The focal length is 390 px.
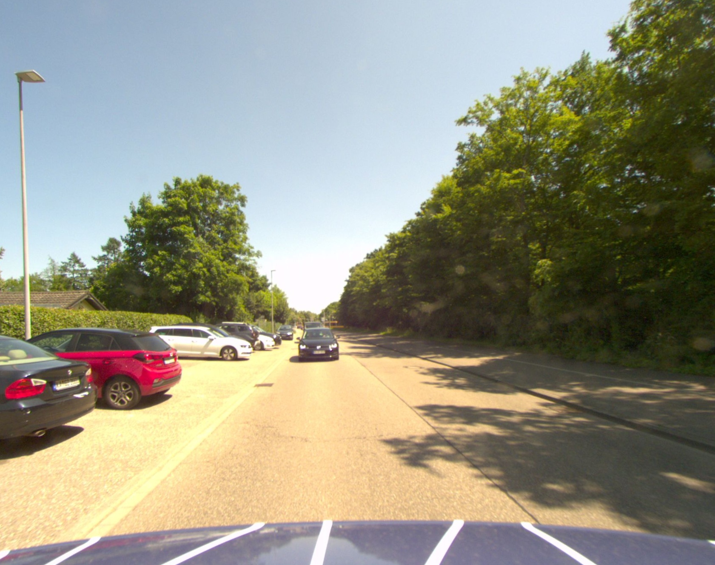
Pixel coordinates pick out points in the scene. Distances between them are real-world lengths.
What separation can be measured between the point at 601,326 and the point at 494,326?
9.16m

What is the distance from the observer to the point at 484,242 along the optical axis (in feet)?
81.6

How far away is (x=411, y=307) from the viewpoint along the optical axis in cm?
4950

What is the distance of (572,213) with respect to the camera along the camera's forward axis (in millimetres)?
20270

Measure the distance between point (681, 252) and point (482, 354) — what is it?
7178 millimetres

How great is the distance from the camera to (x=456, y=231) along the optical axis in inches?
965

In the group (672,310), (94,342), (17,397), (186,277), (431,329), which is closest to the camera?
(17,397)

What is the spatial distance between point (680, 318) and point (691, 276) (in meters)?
2.56

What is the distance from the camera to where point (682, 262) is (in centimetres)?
1105

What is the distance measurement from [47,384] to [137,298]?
3242 cm

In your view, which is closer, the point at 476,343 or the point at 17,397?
the point at 17,397

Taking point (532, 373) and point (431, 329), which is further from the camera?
point (431, 329)

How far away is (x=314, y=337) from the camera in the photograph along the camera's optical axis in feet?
63.1

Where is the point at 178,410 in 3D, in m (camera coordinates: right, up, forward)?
(-3.65, -2.58, 7.35)

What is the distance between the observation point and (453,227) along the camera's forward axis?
2476cm

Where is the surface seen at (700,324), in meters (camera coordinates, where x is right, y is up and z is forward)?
(9.23, -1.21, 11.21)

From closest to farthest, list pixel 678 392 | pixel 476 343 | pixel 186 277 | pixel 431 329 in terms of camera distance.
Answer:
pixel 678 392 → pixel 476 343 → pixel 186 277 → pixel 431 329

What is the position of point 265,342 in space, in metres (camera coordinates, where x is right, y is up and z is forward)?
(-5.76, -3.70, 23.22)

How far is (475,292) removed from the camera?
2691 centimetres

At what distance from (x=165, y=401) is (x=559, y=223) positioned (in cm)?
2012

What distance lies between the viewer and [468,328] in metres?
29.5

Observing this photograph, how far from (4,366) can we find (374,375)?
27.6ft

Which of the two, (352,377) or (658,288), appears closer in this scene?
(352,377)
